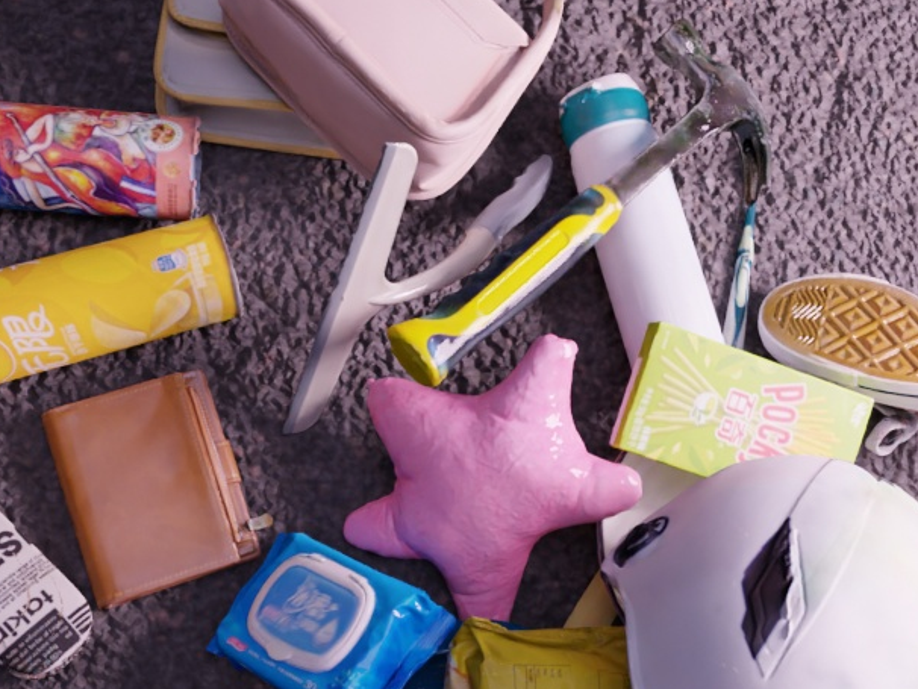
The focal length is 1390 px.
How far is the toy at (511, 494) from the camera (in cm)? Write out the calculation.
Edge pixels: (358, 508), (632, 508)
True size across the line of sight ≈ 17.2 cm
Size in the image = 632 − 358 = 274 px
Distance = focal length × true size / size in the image = 1390 × 17.2 / 274 = 87.3 cm
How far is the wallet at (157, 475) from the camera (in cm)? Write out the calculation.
Edge pixels: (131, 385), (189, 581)
True size across the line of sight ≈ 12.8 cm
Size in the image = √((189 − 131)² + (581 − 385)²) = 204 px
Distance = focal length × true size / size in the image = 1390 × 12.8 / 204 = 87.2 cm
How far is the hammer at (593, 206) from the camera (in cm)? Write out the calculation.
Edge pixels: (729, 66), (429, 385)
True size across the line of sight ≈ 27.7 cm
Size in the image = √((729 − 429)² + (385 − 66)²) = 438 px
Distance = focal length × true size / size in the image = 1390 × 27.7 / 438 = 87.9 cm
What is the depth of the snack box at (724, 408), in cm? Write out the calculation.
Edge pixels: (628, 382), (855, 460)
True size across the line of sight ≈ 15.4 cm
Size in the image = √((855 − 628)² + (460 − 382)²) = 240 px
Distance = focal length × true size / size in the image = 1390 × 15.4 / 240 = 89.2 cm
